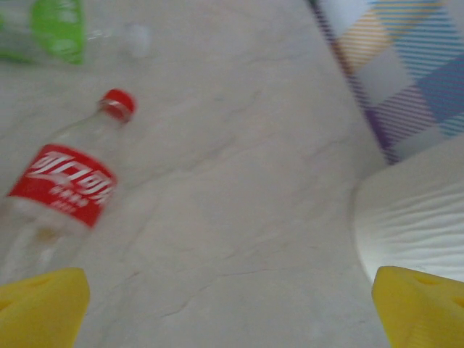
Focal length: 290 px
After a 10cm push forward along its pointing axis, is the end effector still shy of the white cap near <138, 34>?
yes

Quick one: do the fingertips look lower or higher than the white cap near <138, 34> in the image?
lower

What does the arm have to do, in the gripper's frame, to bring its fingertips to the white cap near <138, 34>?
left by 9cm; up by 7cm; forward by 26cm

